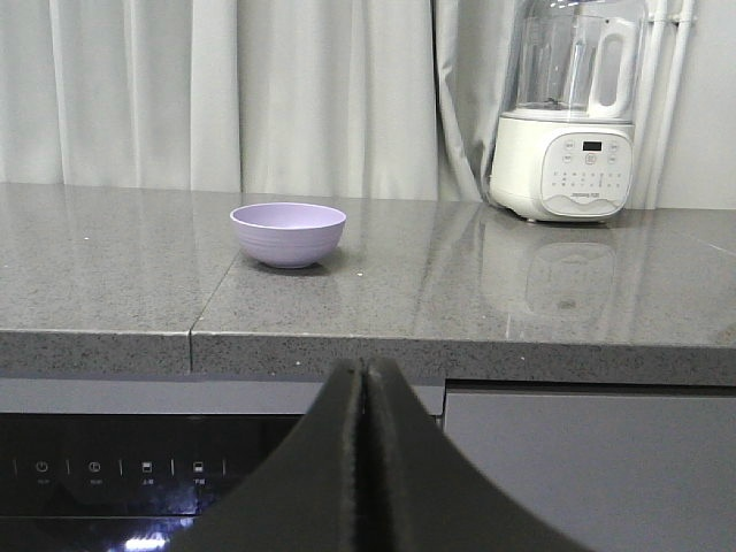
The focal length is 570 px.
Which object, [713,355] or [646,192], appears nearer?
[713,355]

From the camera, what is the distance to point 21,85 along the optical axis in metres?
1.03

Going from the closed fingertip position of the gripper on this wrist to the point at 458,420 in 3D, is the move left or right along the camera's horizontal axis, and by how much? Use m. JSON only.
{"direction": "right", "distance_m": 0.085}

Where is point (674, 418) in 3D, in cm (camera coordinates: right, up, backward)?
(28.9, -15.1, -54.5)

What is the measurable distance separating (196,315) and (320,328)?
0.375 ft

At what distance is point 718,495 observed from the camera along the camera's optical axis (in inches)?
22.68

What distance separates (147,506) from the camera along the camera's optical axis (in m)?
0.56

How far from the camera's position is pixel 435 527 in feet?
0.21

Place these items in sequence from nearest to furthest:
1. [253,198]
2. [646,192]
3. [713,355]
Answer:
[713,355], [253,198], [646,192]

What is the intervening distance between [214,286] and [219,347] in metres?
0.12

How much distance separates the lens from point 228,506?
6.7 cm

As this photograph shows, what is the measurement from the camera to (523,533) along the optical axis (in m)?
0.06

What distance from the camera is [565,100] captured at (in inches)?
38.00

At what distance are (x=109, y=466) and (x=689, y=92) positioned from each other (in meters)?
1.12

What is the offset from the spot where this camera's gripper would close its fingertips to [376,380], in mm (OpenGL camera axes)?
(2, 8, 16)

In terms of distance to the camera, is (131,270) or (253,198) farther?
(253,198)

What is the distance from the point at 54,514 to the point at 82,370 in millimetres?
169

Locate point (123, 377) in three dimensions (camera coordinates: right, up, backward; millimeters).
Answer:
(-211, -104, -501)

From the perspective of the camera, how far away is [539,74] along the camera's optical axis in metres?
1.01

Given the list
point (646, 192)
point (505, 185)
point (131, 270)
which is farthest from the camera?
point (646, 192)

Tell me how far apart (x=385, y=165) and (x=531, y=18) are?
14.01 inches

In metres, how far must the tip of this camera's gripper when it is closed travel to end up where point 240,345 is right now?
0.39

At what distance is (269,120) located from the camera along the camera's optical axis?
42.52 inches

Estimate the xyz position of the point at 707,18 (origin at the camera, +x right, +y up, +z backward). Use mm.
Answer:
(619, 434, -1048)

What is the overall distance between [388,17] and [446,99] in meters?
0.18

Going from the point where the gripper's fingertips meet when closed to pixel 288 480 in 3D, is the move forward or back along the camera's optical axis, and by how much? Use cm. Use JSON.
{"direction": "back", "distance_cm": 4.7}

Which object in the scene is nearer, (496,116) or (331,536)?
(331,536)
